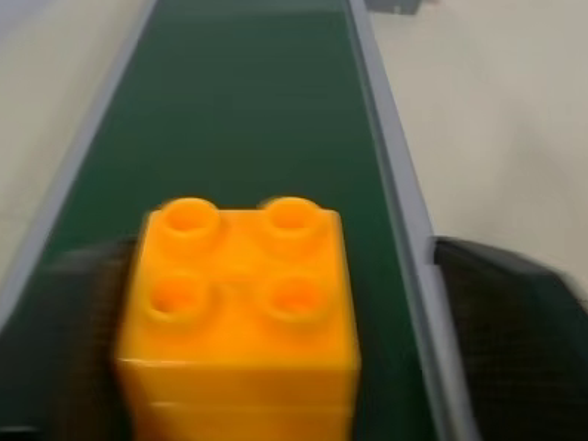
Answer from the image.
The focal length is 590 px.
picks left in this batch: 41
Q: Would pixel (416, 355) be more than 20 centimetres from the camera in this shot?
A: no
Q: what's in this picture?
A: A yellow-orange toy brick with studs on top sits between dark, blurry gripper fingers, over a long dark green strip with grey edges.
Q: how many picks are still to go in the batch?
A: There are 41 picks left.
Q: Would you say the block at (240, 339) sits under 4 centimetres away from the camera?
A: no
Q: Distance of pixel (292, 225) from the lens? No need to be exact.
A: About 10 centimetres from the camera.
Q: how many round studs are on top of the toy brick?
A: Four studs
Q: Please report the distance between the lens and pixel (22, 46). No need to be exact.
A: Estimated at 40 centimetres.
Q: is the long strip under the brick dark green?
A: Yes, the strip is dark green.
